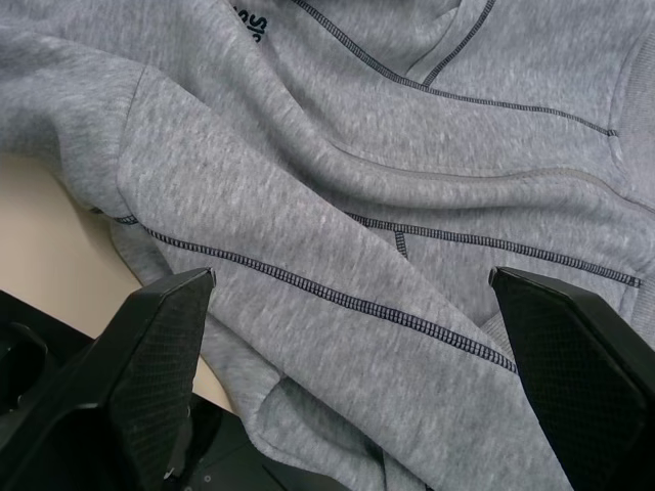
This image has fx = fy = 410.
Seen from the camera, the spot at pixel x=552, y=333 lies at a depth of 7.7 centimeters.
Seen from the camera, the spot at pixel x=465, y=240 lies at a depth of 21.0 centimeters.
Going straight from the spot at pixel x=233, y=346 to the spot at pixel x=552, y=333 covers 13.5 centimeters.
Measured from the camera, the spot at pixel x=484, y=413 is 15.6 centimeters away.
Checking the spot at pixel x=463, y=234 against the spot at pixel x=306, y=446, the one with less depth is the spot at pixel x=306, y=446.
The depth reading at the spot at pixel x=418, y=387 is 16.0 centimeters.
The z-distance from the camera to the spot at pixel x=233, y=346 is 18.0 centimeters.
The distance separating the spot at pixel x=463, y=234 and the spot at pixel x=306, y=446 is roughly 12.9 centimeters.
